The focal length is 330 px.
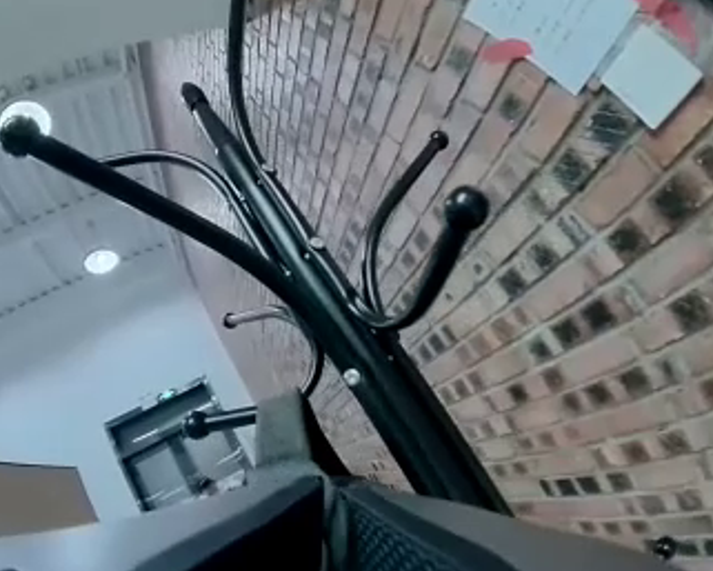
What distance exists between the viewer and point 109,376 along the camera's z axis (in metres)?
4.49

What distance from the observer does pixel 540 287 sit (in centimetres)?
50.8

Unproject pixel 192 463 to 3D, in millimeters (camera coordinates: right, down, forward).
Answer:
(-2555, 2744, 4455)

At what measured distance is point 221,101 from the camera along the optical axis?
1.34m

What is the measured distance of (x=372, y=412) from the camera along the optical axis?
8.38 inches

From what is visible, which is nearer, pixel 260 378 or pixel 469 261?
pixel 469 261

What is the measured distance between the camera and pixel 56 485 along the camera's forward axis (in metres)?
1.06

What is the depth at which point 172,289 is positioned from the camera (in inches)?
215.12

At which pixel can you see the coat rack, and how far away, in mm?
(303, 267), 247 mm

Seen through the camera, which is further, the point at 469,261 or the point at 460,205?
the point at 469,261

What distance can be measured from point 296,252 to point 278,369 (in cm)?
224.3

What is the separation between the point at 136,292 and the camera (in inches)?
206.09

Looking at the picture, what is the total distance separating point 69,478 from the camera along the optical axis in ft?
3.88

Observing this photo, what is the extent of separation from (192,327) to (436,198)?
5570mm

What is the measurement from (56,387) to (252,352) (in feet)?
13.36

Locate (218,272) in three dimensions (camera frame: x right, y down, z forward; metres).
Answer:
(-1.217, -0.130, 2.844)

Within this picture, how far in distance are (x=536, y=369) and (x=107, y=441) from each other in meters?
5.88

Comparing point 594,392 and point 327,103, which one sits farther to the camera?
point 327,103
